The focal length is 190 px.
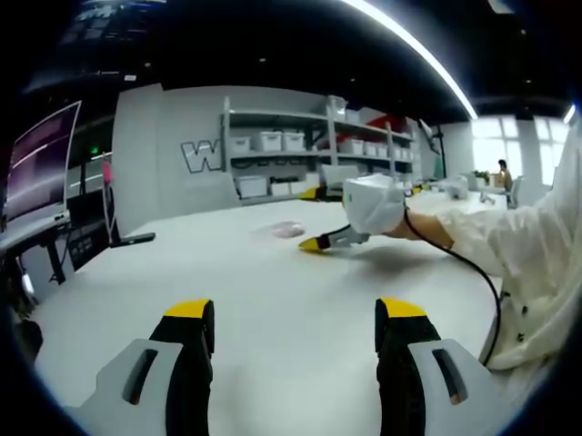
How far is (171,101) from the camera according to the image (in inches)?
81.79

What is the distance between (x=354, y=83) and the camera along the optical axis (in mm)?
2837

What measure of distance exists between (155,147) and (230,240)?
8.330ft

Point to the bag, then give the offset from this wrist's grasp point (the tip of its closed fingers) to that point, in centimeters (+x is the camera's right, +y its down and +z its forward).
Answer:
(286,231), offset (-1.3, -1.7, 32.4)

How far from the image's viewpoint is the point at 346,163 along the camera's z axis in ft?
11.209

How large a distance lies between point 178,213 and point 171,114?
4.841ft

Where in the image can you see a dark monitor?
(36,168)

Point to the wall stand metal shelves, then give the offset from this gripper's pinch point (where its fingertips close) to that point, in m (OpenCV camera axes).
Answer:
(300,136), offset (0.093, -1.112, 2.282)

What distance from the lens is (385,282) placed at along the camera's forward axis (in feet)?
0.695

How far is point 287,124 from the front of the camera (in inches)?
107.52

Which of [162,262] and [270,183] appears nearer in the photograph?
[162,262]

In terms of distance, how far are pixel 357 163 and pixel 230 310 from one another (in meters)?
3.901

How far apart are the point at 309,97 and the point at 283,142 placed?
1600 millimetres

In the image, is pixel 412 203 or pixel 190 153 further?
pixel 190 153

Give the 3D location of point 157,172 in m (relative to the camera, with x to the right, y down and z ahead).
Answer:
(-1.885, -0.620, 2.142)

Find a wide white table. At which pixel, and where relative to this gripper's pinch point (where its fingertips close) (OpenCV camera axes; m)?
(273,300), offset (-0.020, 0.043, 0.078)

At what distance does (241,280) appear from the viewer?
0.253m

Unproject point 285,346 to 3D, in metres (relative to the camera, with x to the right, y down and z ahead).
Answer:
(-0.007, 0.106, 0.132)

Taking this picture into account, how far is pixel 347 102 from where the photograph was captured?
11.440 feet

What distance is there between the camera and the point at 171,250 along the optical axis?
15.26 inches

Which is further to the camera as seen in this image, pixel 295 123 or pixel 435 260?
pixel 295 123

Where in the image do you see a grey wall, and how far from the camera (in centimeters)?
(173,154), 223.5 centimeters
